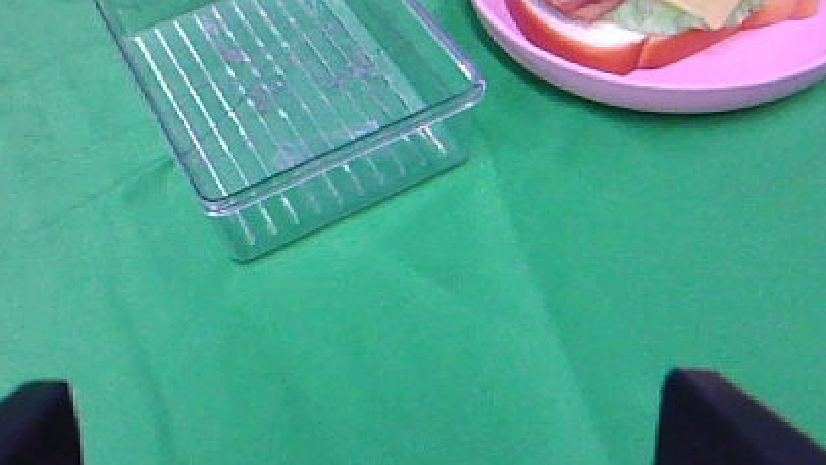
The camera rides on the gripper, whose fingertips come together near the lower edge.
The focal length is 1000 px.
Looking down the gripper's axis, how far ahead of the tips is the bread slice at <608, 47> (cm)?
About 36 cm, forward only.

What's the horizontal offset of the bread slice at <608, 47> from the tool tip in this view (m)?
0.12 m to the right, approximately.

